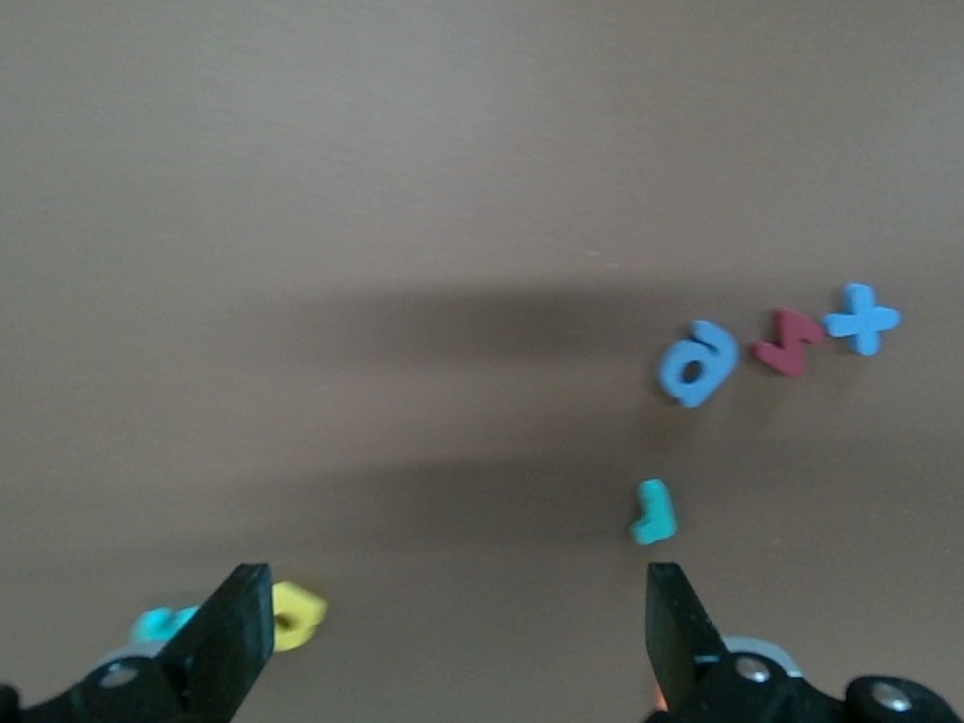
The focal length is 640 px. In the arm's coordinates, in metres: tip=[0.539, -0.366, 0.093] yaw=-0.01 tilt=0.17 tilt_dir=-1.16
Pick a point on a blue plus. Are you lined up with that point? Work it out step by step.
Blue plus: at (864, 318)
Spot straight below the gripper: (458, 427)
Error right in the picture ~ 0.169 m
Error up in the picture ~ 0.042 m
Picture right, in the arm's axes = (cos(yaw), sin(yaw)) = (cos(-0.01), sin(-0.01)) = (1.000, -0.010)
Picture up, in the arm's axes = (-sin(yaw), cos(yaw)) = (0.010, 1.000)
Move = error right * picture right + error up * picture up = 0.169 * (1.000, -0.010) + 0.042 * (0.010, 1.000) = (0.169, 0.040) m
Goal = tip + move = (0.539, -0.366) + (0.169, 0.040) = (0.708, -0.326) m
Distance to move = sqrt(0.169**2 + 0.040**2) = 0.174 m
Lined up (within 0.02 m)? 0.174 >= 0.02, so no
